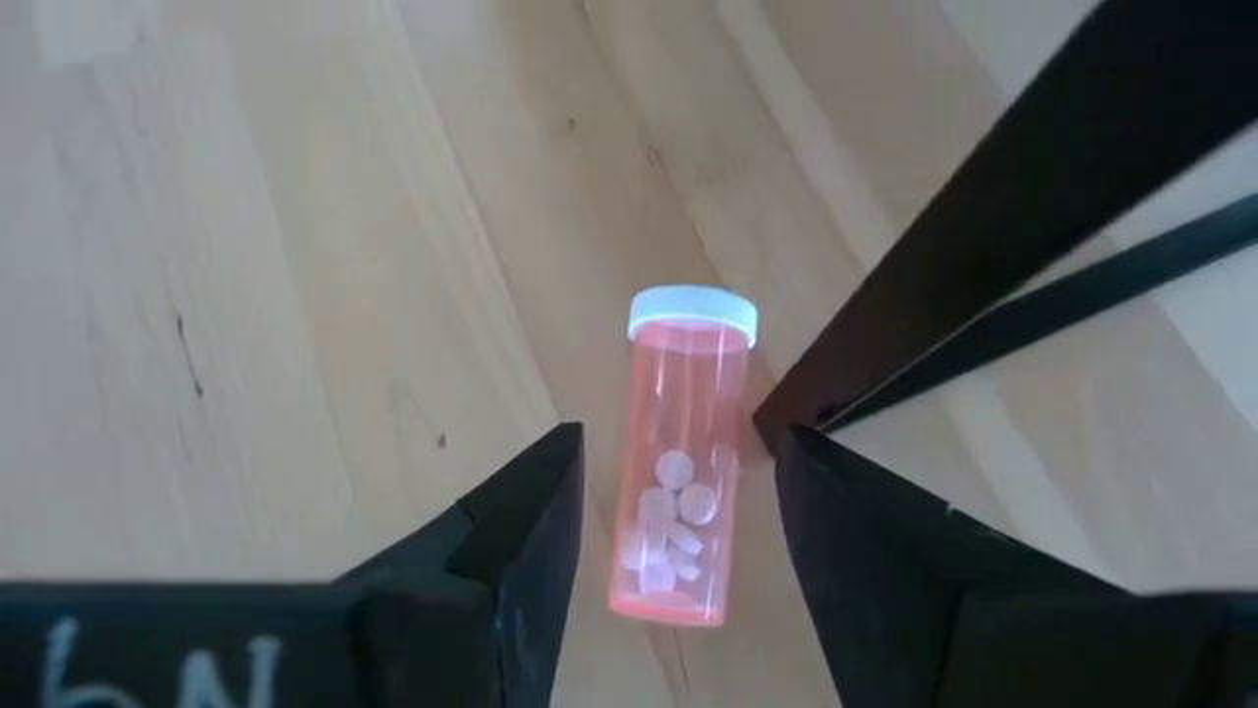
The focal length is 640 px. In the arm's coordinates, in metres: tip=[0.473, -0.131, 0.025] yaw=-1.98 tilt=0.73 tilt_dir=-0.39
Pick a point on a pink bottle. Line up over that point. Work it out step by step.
Pink bottle: pixel (677, 482)
Going straight down, the gripper lands at: (682, 470)
Error right in the picture ≈ -0.001 m
Error up in the picture ≈ -0.003 m
Picture right, in the arm's axes = (cos(yaw), sin(yaw)) = (cos(-1.98), sin(-1.98)) = (-0.398, -0.917)
Picture up, in the arm's axes = (-sin(yaw), cos(yaw)) = (0.917, -0.398)
Move = error right × picture right + error up × picture up = -0.001 × (-0.398, -0.917) + (-0.003) × (0.917, -0.398) = (-0.002, 0.002) m
New position = tip + move = (0.473, -0.131) + (-0.002, 0.002) = (0.471, -0.129) m
Distance to move = √((-0.002)² + 0.002²) = 0.003 m
Lined up already (within 0.02 m)? 0.003 < 0.02, so yes
